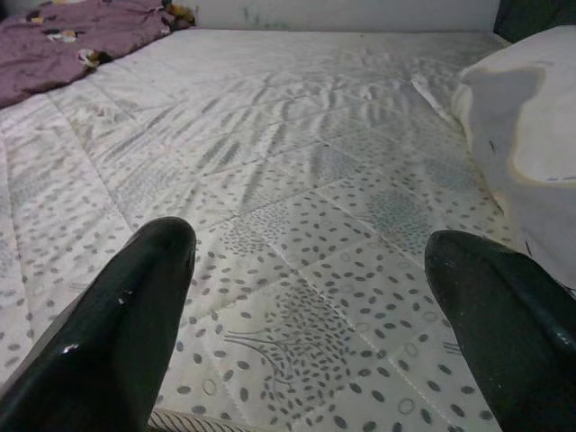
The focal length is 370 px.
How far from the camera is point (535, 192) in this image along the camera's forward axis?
0.33m

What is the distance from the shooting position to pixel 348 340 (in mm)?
273

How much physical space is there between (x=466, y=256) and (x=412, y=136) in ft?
1.75

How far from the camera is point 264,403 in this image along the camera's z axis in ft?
0.77

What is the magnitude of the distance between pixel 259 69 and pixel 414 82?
36.4cm

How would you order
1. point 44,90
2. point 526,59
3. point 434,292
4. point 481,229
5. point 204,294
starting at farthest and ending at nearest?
point 44,90 → point 526,59 → point 481,229 → point 204,294 → point 434,292

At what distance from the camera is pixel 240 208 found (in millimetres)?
413

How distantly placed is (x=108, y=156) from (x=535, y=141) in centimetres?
52.8

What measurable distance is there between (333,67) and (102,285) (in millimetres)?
927

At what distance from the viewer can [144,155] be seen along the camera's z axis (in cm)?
52.6

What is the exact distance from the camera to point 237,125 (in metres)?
0.61

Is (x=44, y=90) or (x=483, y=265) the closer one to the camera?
(x=483, y=265)

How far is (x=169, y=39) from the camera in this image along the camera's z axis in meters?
1.22

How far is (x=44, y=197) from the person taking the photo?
1.446ft

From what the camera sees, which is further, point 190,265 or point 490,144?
point 490,144

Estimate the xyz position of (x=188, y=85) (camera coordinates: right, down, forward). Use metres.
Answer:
(-0.222, -0.285, 0.800)

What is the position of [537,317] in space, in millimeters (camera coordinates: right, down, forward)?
(42, 17, 61)

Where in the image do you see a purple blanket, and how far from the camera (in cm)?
[63, 40], 110.5 cm
